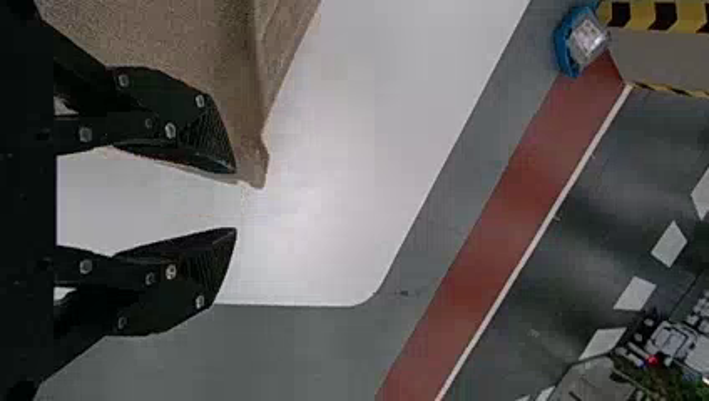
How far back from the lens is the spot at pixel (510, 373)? 375.6 cm.
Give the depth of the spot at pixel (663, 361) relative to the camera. About 702.3 cm from the camera.
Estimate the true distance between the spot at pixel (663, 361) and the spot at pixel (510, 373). Looks like 559.5 cm.
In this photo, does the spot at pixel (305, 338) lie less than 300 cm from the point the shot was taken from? yes
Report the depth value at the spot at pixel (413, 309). Depth: 212.3 cm.
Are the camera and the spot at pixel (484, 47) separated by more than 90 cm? no
